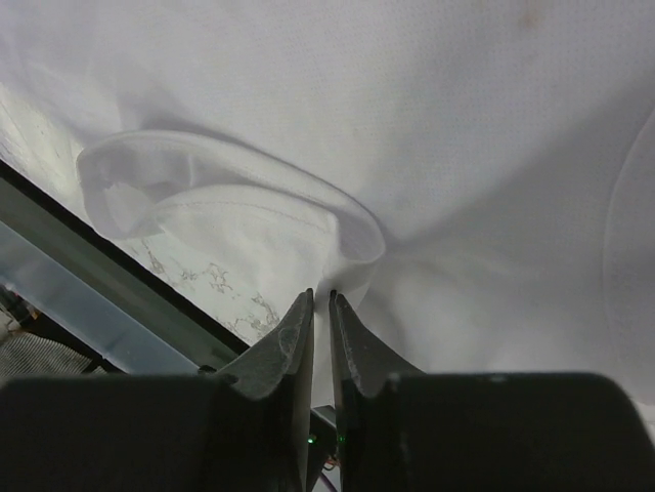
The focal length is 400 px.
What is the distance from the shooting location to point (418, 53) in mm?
101

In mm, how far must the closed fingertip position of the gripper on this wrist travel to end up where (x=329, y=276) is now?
16

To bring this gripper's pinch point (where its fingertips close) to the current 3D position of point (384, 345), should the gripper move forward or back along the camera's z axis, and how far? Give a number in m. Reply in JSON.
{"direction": "back", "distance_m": 0.055}

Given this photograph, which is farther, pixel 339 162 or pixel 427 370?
pixel 427 370

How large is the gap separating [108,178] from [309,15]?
0.131 metres

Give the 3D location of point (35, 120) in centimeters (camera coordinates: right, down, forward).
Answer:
(-17.0, -7.4, 23.2)

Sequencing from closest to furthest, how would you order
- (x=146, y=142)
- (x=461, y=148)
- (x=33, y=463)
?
(x=33, y=463), (x=461, y=148), (x=146, y=142)

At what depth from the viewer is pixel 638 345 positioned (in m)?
0.133

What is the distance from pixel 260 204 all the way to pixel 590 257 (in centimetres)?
11.9

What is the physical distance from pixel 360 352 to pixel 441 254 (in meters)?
0.070

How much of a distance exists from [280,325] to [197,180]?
9.9cm

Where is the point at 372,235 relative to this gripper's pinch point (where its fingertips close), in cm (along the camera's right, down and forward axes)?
(1.9, -2.5, 0.3)

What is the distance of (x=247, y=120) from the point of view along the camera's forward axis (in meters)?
0.147

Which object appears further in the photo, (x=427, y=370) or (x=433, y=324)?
(x=427, y=370)

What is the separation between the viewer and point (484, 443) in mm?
30

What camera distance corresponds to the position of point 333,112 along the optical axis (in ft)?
0.414

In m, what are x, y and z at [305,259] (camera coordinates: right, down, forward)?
(-0.009, 0.006, 0.176)

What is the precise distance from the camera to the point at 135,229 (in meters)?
0.209

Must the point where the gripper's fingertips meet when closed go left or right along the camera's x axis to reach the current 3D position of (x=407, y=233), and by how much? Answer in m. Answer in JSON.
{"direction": "right", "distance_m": 0.032}

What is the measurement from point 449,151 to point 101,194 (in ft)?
0.537

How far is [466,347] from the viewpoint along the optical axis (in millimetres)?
182

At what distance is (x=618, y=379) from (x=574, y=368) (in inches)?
0.56

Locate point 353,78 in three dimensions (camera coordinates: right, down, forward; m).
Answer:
(0.008, -0.048, 0.115)

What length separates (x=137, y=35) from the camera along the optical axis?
0.143 m

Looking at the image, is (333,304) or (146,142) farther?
(146,142)

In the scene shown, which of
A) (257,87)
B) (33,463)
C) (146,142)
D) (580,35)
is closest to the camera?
(33,463)

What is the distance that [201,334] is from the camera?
1.198ft
